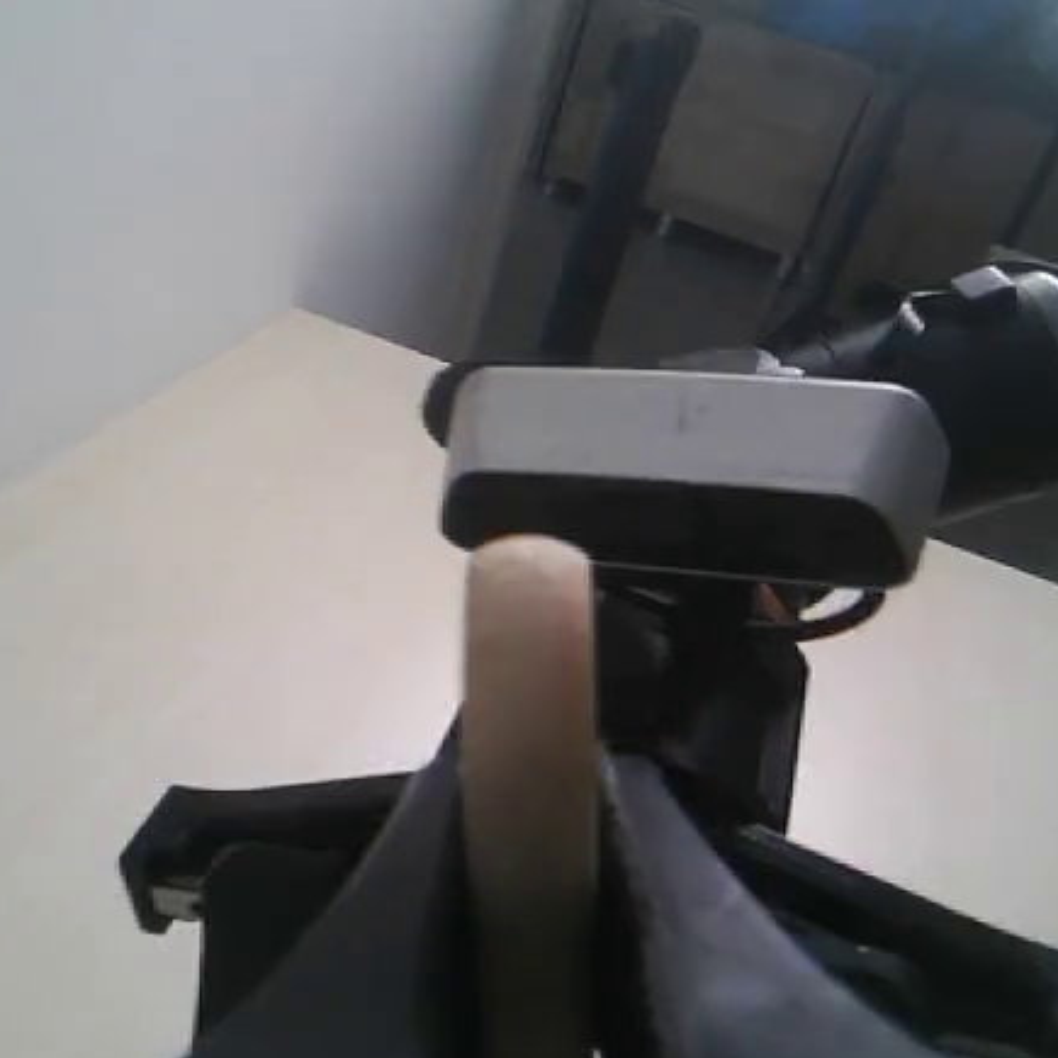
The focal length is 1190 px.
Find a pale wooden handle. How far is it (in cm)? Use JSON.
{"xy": [529, 708], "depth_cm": 8.9}
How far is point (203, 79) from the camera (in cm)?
66.2
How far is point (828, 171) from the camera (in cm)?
306.5
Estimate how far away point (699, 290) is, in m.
3.039
